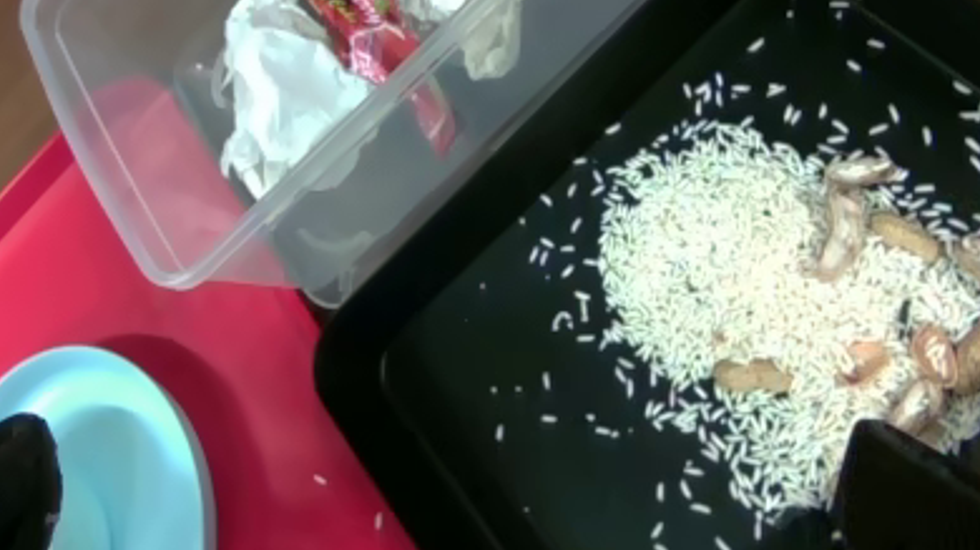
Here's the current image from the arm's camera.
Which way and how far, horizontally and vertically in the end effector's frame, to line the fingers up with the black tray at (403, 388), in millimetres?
left by 20 millimetres / down by 163 millimetres
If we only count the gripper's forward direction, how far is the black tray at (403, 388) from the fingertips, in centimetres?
approx. 20.4 centimetres
